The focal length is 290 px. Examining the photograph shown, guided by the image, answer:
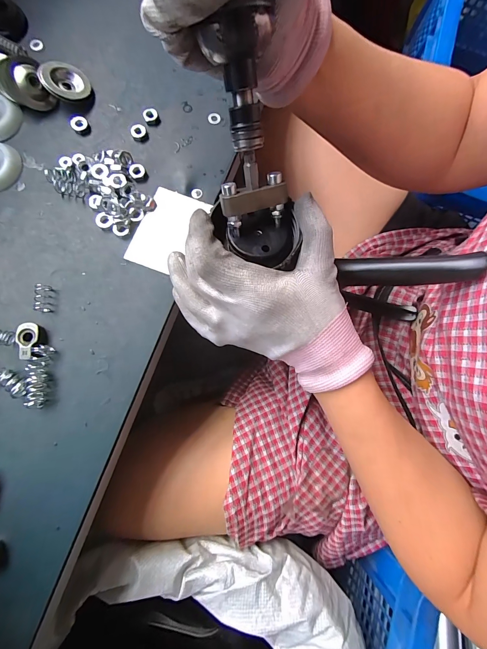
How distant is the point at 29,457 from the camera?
0.220 meters

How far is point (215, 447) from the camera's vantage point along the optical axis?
31.3cm

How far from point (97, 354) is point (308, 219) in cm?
19.2

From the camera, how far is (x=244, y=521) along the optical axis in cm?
28.1

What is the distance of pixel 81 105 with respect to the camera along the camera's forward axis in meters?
0.275

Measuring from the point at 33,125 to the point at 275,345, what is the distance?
30.6 cm

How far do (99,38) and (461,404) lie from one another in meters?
0.461

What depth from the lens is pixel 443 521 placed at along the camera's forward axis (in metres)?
0.214

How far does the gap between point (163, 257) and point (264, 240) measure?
0.097m

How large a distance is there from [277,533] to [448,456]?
0.185 m

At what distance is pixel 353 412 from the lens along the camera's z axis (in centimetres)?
21.3

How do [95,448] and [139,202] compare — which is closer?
[95,448]

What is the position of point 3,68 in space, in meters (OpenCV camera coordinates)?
(-0.213, -0.227, 0.257)

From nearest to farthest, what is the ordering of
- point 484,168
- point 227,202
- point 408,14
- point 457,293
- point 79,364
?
point 227,202 < point 457,293 < point 79,364 < point 484,168 < point 408,14

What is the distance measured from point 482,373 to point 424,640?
31.0 cm

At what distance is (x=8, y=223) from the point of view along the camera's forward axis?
0.253 metres

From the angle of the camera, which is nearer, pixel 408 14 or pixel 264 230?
pixel 264 230

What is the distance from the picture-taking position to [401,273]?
0.209 metres

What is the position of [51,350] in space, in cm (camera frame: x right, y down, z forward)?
(-15.3, 2.1, 23.1)

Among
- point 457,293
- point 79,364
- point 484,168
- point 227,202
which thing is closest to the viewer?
point 227,202

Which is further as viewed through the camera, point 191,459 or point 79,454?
point 191,459

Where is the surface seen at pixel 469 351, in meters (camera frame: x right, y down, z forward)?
(0.145, 0.017, 0.186)

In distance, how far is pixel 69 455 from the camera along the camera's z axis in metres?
0.221
